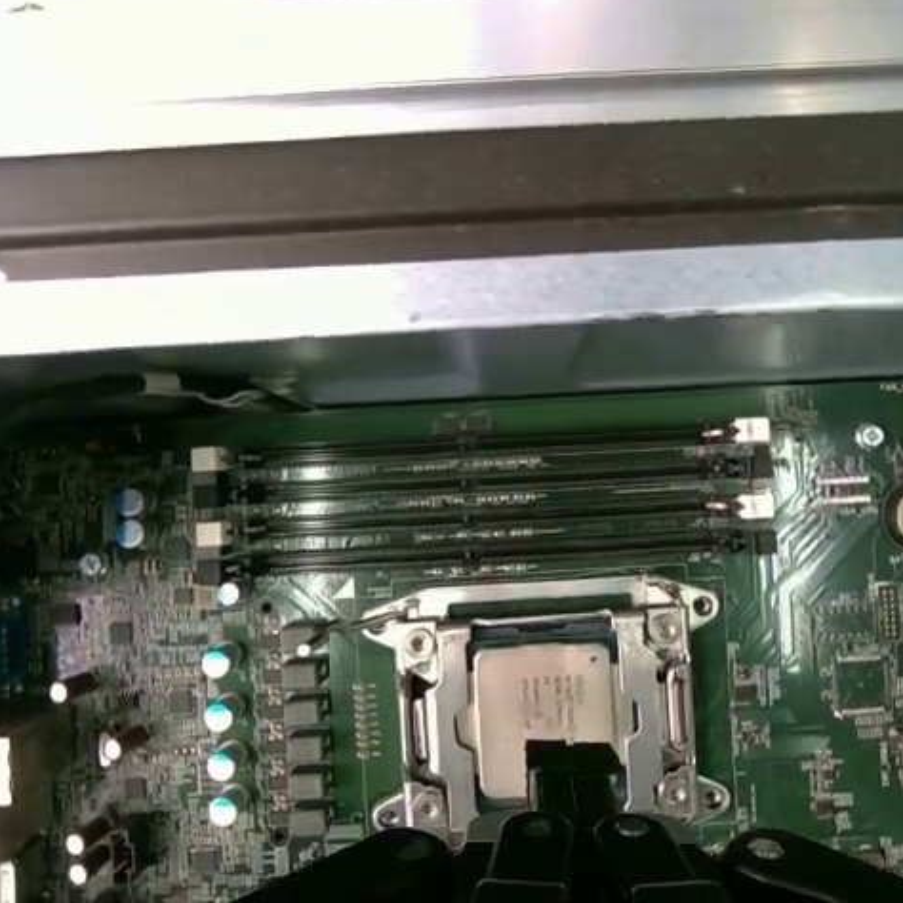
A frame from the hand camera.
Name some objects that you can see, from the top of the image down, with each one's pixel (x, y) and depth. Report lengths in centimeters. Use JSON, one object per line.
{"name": "silver cylindrical capacitor", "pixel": [220, 660], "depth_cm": 20.9}
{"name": "metal CPU socket bracket", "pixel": [482, 671], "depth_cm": 21.0}
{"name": "silver cylindrical capacitor", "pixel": [80, 684], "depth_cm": 21.2}
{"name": "silver cylindrical capacitor", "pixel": [220, 715], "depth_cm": 20.8}
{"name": "silver cylindrical capacitor", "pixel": [113, 747], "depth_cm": 20.4}
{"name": "silver cylindrical capacitor", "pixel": [223, 764], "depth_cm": 20.7}
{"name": "silver cylindrical capacitor", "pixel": [229, 802], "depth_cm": 20.7}
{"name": "silver cylindrical capacitor", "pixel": [90, 833], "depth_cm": 20.7}
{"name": "silver cylindrical capacitor", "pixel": [80, 873], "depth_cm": 20.3}

